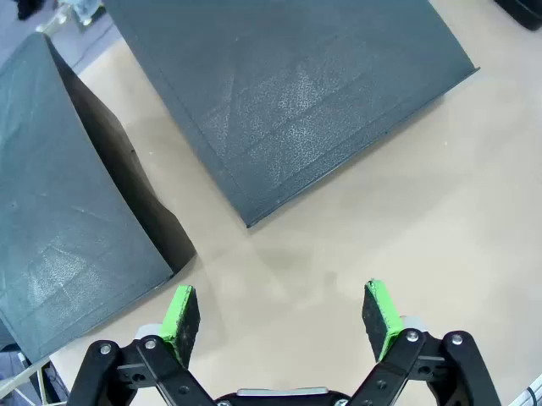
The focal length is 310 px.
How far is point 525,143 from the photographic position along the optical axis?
0.736 ft

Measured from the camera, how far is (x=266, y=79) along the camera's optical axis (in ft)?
0.614

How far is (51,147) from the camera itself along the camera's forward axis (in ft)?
0.622

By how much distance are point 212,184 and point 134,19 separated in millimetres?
155

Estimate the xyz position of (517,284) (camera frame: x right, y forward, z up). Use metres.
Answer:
(0.232, 0.213, -0.073)

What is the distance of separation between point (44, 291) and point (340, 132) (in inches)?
10.40

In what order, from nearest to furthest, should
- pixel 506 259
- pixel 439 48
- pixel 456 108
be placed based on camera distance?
pixel 439 48, pixel 506 259, pixel 456 108

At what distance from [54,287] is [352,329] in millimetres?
250

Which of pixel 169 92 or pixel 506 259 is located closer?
pixel 169 92

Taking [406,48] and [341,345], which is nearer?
[406,48]

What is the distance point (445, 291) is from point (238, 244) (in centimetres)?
18.3

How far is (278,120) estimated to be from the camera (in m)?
0.190

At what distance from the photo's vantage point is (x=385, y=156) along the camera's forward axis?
0.806ft

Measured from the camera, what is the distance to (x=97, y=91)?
29.9 centimetres

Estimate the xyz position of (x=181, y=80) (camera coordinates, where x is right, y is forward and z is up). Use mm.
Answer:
(-59, 187, 84)

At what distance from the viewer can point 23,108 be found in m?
0.186

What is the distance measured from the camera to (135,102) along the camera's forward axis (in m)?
0.288

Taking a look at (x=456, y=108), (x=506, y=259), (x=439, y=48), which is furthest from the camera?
(x=456, y=108)

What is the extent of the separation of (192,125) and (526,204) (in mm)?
301

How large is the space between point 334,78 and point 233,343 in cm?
22.6

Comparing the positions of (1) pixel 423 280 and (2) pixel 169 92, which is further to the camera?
(1) pixel 423 280

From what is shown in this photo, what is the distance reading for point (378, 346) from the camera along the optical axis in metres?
0.107

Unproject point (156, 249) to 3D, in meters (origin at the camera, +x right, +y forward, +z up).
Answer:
(-0.077, 0.197, -0.029)
